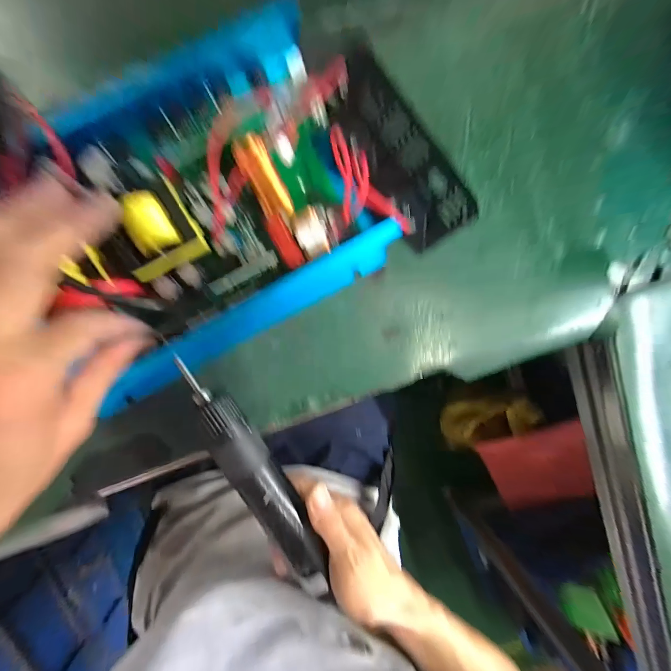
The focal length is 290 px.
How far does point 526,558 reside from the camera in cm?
87.0

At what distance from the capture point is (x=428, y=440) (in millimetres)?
1143

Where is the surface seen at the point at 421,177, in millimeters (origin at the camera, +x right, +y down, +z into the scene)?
(63, -116, 212)

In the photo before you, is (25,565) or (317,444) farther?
(25,565)

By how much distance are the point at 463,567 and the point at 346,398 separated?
1255mm

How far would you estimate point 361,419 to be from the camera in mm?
407

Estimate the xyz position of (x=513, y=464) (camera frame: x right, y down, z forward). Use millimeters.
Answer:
(631, 459, 1031)

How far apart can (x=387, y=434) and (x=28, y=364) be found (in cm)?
40.1

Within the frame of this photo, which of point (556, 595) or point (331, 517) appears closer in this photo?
point (331, 517)

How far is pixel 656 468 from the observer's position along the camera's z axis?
31.5 cm

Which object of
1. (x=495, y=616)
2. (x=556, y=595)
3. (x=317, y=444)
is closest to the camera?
(x=317, y=444)

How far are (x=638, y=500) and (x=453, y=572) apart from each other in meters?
1.14

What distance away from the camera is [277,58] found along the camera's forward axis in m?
0.19

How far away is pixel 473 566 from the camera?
1050mm

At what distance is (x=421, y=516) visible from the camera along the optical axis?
1.21m

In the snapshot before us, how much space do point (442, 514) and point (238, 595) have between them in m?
1.11

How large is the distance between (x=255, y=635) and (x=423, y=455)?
1034 millimetres

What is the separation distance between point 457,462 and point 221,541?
958mm

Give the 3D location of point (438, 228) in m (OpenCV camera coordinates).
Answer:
(0.080, -0.083, 0.227)

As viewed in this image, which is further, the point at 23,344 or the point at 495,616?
the point at 495,616

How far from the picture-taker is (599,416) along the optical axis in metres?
0.31

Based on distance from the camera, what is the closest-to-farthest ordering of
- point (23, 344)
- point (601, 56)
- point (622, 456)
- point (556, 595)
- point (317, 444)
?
1. point (23, 344)
2. point (601, 56)
3. point (622, 456)
4. point (317, 444)
5. point (556, 595)

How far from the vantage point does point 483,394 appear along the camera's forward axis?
0.99 metres
